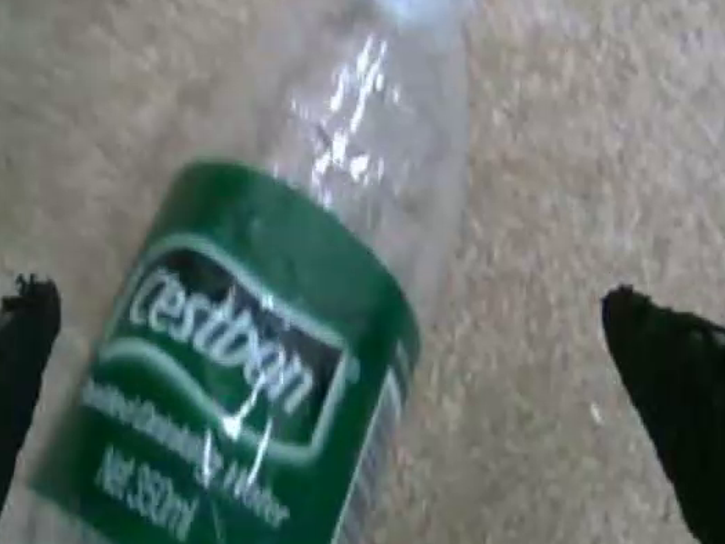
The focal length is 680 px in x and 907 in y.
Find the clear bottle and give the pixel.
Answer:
(238, 405)

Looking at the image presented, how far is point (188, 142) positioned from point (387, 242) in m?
0.070

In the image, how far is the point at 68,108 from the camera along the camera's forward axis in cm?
16.2

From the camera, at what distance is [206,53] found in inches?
6.89

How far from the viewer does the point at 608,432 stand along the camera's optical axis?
0.187 metres

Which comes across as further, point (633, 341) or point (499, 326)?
point (499, 326)

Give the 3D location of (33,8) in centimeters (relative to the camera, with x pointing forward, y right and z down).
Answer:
(16.5, -8.4, -5.1)

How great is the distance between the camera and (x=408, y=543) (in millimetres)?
166

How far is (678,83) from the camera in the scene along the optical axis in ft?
0.702

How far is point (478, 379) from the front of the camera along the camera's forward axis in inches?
7.06

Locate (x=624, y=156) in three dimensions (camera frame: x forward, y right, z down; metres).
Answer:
(0.204, 0.074, -0.025)

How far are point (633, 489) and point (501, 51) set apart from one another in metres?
0.097

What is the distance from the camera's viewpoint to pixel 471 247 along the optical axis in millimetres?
186

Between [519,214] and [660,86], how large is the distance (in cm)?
5.7

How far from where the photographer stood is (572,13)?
0.209 m

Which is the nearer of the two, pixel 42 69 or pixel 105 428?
pixel 105 428

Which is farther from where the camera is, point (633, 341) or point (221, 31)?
point (221, 31)

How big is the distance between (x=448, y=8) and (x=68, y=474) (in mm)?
119
